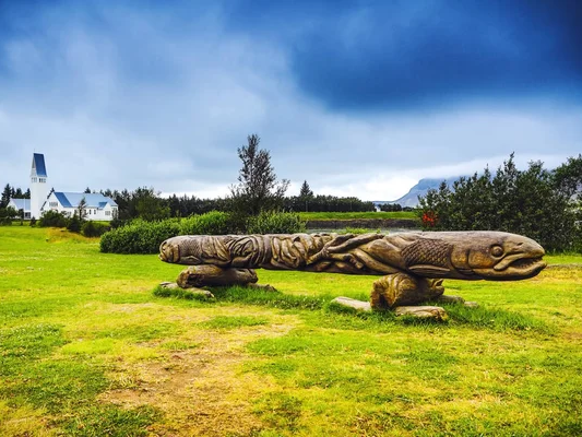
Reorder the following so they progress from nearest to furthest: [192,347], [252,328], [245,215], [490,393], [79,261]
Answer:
[490,393]
[192,347]
[252,328]
[79,261]
[245,215]

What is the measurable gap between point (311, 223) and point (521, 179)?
80.4 feet

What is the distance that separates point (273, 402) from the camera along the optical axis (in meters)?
3.45

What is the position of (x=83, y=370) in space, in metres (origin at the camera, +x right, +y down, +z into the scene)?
(-2.09, 1.53, 4.16)

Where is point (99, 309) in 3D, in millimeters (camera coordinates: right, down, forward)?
(-3343, 1595, 7240)

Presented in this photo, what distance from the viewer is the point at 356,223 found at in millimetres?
39661

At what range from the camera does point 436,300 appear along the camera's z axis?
7.03m

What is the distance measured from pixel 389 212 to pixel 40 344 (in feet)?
144

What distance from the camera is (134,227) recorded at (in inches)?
801

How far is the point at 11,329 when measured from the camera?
18.8ft

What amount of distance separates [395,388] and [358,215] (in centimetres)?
4080

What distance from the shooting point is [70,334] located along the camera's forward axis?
557 centimetres

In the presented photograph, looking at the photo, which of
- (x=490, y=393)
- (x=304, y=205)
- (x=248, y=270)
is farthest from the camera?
(x=304, y=205)

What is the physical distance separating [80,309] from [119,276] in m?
4.63

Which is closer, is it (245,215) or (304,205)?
(245,215)

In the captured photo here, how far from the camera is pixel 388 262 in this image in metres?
6.52

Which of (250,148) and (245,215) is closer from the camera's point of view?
(245,215)

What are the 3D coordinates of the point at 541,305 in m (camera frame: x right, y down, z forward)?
(4.40, 1.53, 7.44)

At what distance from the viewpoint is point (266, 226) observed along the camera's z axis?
17218 millimetres

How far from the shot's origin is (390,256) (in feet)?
21.2

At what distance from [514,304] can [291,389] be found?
18.5ft

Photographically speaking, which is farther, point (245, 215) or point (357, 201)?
point (357, 201)

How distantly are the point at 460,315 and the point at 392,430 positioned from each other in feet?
12.1
